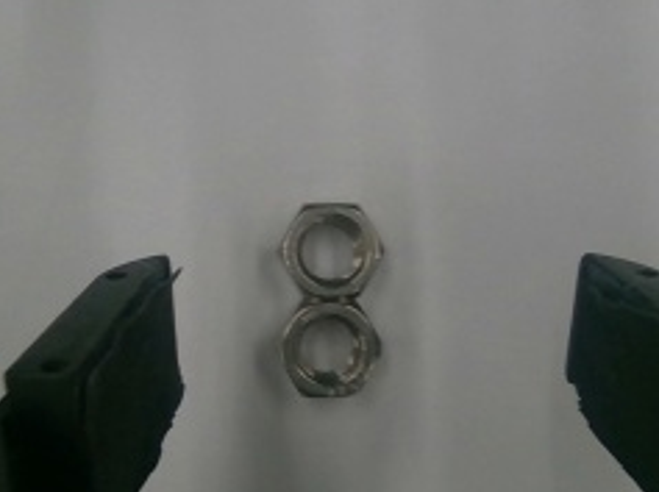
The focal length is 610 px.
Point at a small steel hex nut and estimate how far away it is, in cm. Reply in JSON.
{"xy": [343, 218], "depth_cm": 13.1}
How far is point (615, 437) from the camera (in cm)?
8.5
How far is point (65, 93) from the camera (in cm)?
13.7
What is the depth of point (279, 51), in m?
0.141
